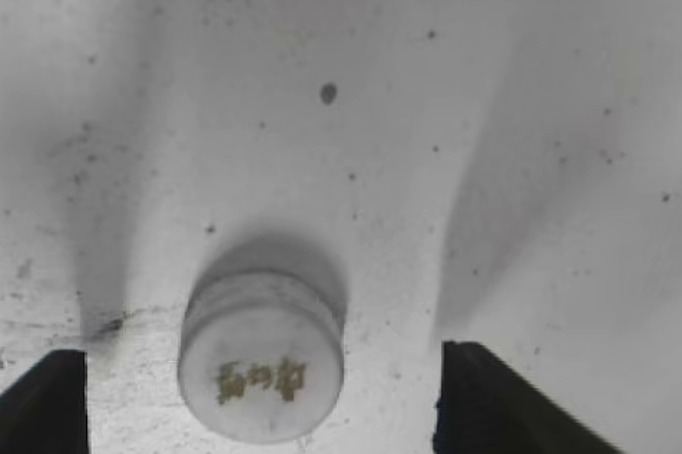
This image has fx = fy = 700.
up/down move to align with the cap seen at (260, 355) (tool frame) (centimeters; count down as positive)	-0.7
